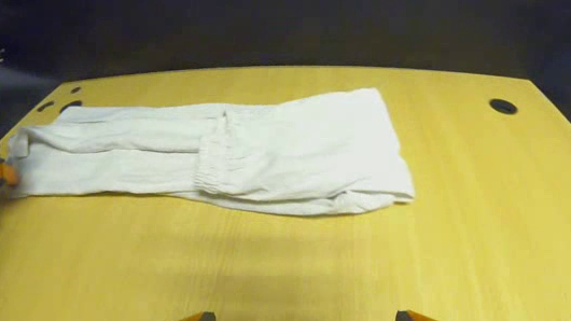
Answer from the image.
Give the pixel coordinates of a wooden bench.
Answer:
(303, 271)
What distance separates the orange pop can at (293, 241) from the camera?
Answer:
Orange pop can not visible.
